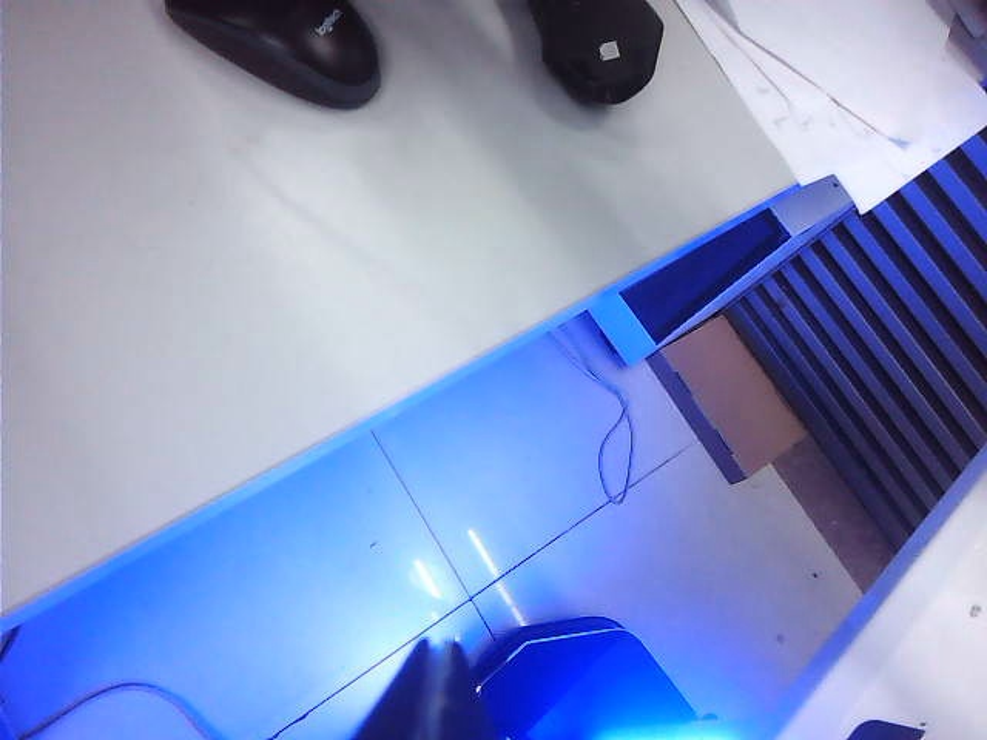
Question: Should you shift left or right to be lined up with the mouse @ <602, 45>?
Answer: right

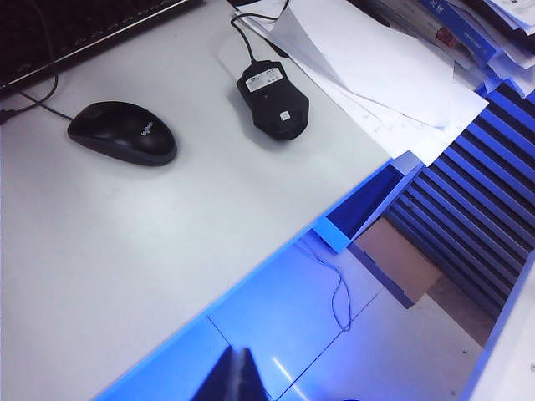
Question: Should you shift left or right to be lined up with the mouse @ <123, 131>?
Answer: left

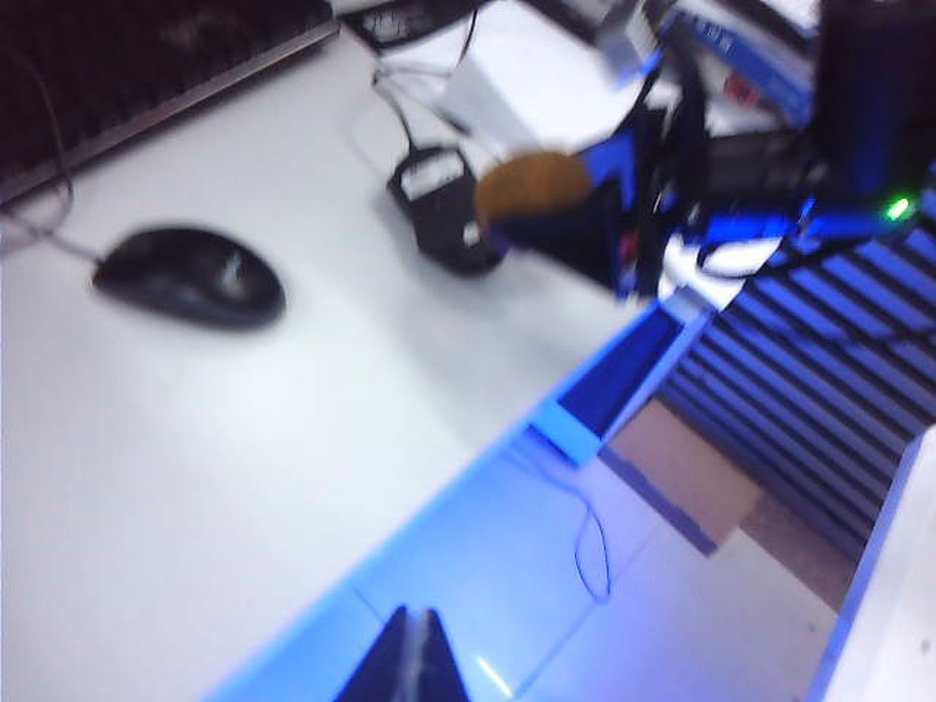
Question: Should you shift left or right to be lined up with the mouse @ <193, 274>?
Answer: left

